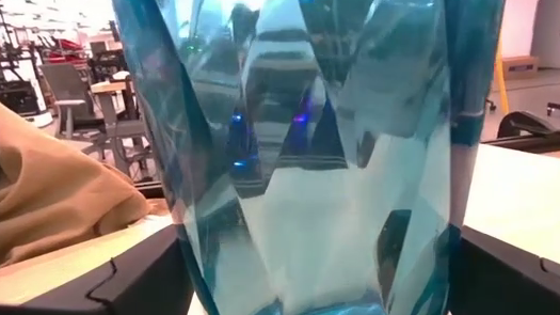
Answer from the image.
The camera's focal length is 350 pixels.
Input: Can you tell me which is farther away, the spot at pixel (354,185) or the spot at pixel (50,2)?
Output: Probably the spot at pixel (50,2).
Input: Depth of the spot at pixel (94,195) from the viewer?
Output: I'd say 224 mm.
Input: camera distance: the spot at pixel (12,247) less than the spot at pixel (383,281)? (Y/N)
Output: N
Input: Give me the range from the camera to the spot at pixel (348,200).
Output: Approximately 66 mm.
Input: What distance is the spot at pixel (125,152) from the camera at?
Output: The camera is 2667 mm from the spot at pixel (125,152).
